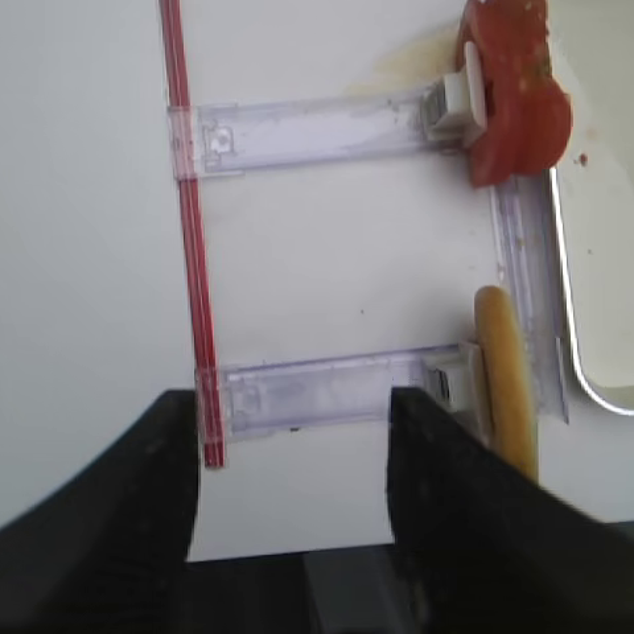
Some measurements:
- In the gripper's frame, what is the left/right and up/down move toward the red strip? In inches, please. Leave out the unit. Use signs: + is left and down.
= +2.4, -3.0
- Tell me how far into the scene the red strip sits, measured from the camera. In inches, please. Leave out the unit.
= 13.6
